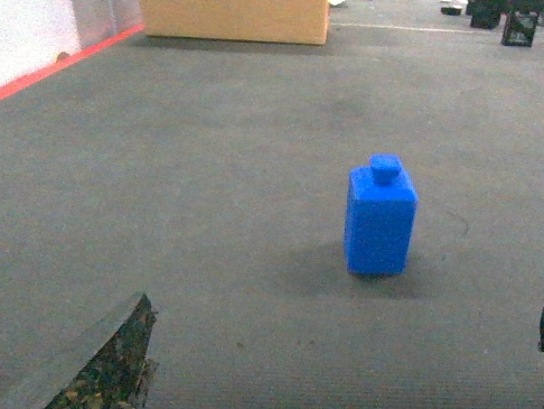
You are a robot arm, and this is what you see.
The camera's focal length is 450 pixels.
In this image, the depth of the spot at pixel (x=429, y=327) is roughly 11.9 in.
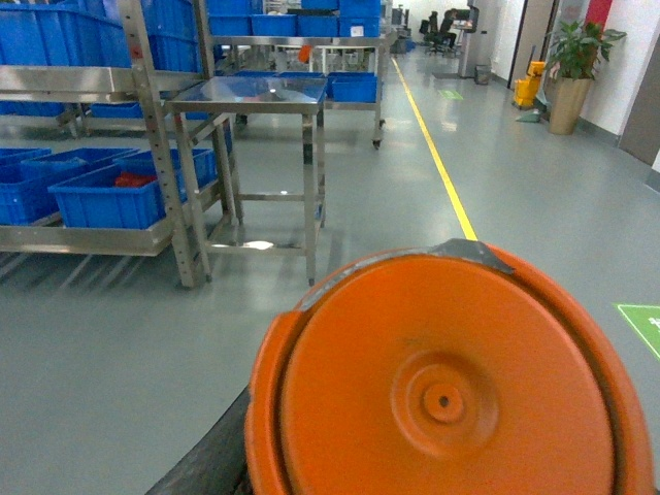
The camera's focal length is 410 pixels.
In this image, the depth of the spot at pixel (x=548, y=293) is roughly 2.9 in.
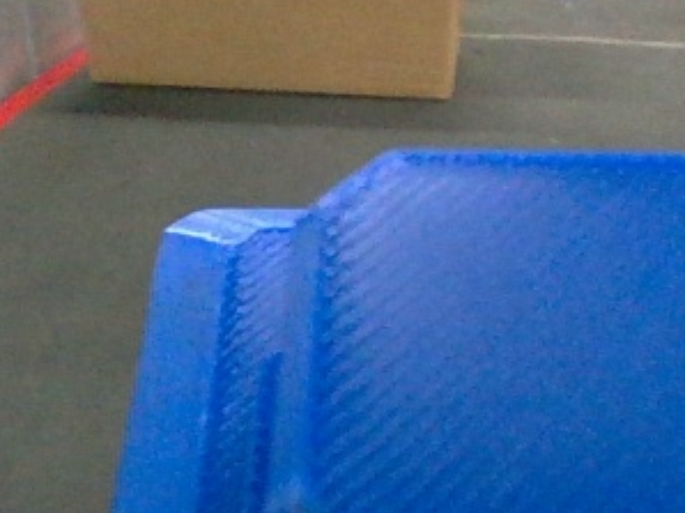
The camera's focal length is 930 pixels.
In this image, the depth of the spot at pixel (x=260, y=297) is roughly 3.6 in.
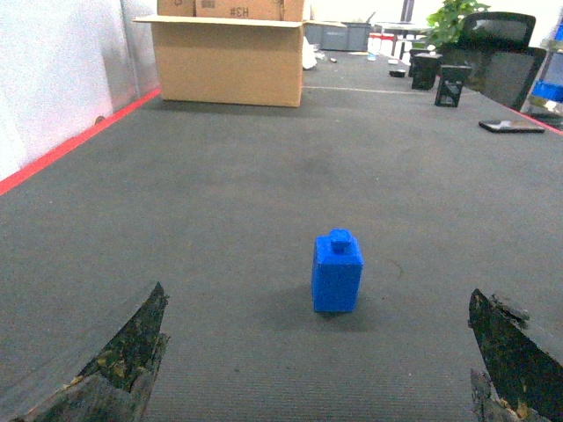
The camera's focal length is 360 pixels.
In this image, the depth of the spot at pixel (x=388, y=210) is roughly 23.4 in.
